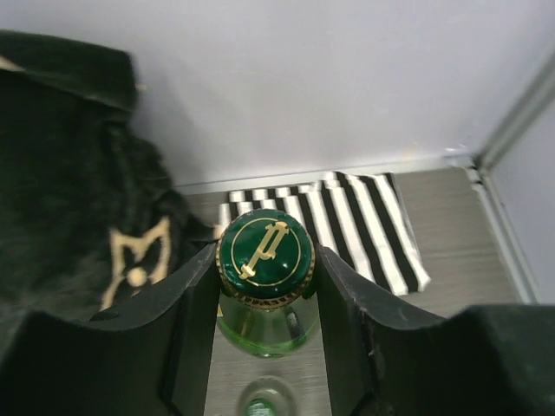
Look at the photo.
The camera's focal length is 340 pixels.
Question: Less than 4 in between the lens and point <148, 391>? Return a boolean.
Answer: true

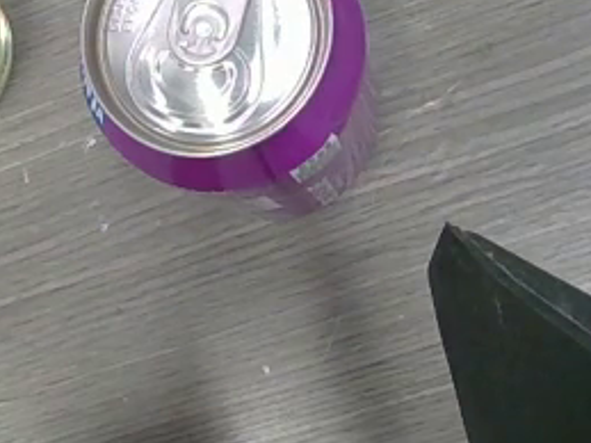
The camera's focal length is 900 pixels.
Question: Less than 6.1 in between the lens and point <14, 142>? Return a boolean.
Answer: false

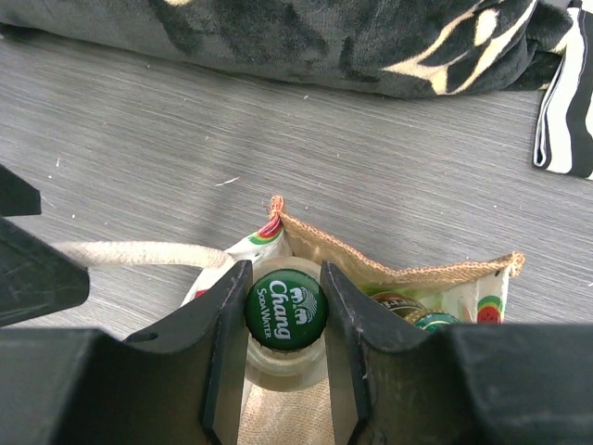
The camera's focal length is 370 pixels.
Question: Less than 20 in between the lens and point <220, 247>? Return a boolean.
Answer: true

